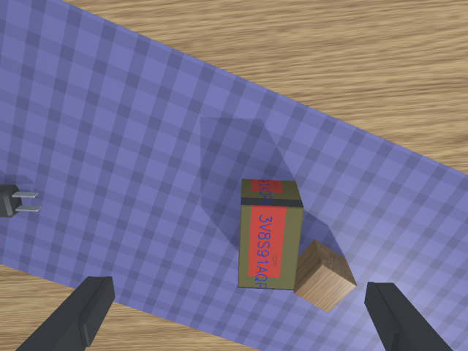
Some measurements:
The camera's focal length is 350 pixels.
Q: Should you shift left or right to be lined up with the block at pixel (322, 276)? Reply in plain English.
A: From what I can see, right.
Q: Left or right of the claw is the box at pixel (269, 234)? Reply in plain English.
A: That's right.
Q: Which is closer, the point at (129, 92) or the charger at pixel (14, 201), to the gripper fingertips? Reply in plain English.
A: Should be the point at (129, 92).
